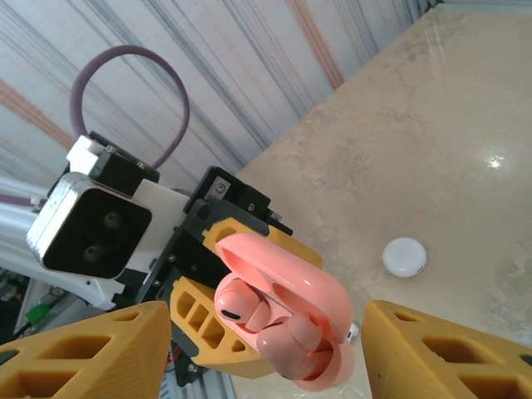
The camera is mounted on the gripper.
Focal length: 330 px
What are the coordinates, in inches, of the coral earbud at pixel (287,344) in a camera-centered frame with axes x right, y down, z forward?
(0.3, 1.9, 4.2)

